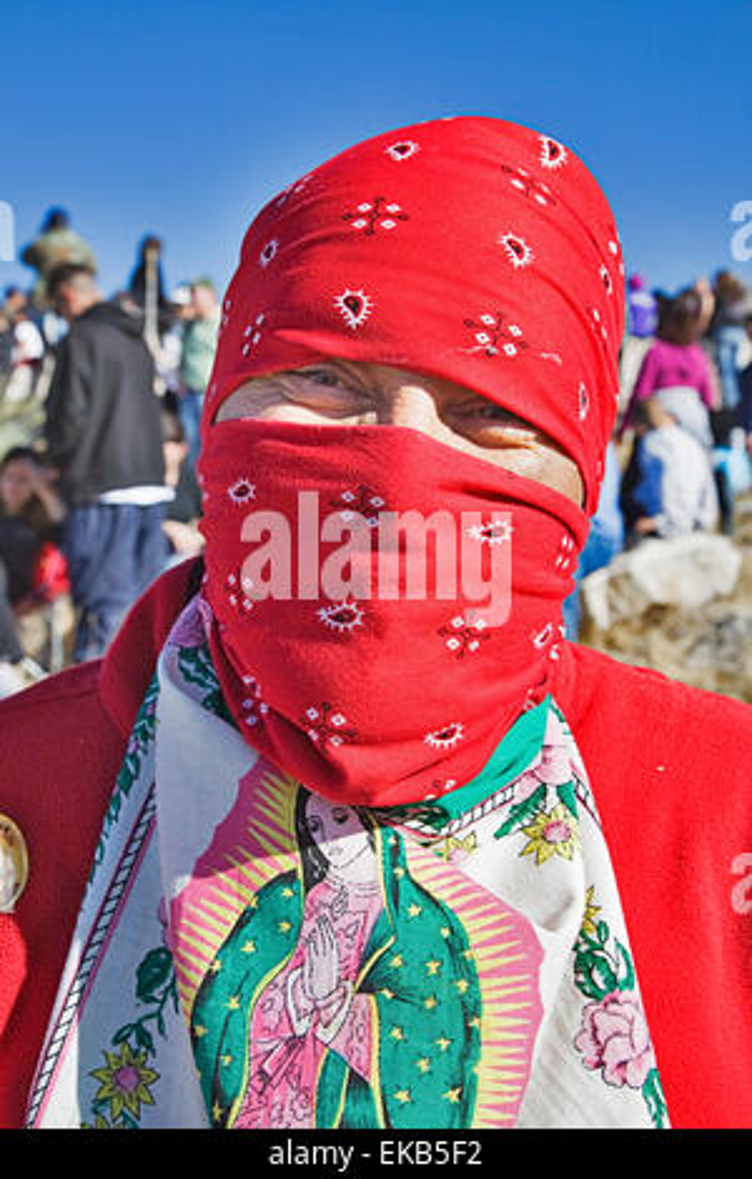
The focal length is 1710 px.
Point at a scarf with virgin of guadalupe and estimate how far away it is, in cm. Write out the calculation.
Location: (344, 944)
Endpoints: (78, 919), (635, 979)
Size in pixels = sqrt((635 - 78)^2 + (979 - 919)^2) = 560 px
True size: about 24.3 cm
Depth = focal length * true size / size in pixels = 1710 * 24.3 / 560 = 74.2 cm
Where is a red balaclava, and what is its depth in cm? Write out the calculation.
Location: (472, 319)
Endpoints: (342, 801), (472, 119)
Size in pixels = sqrt((472 - 342)^2 + (801 - 119)^2) = 694 px
True size: about 30.4 cm
Depth = focal length * true size / size in pixels = 1710 * 30.4 / 694 = 74.9 cm
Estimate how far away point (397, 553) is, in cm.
72.8
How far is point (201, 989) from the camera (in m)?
0.73
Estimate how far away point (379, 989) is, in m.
0.73
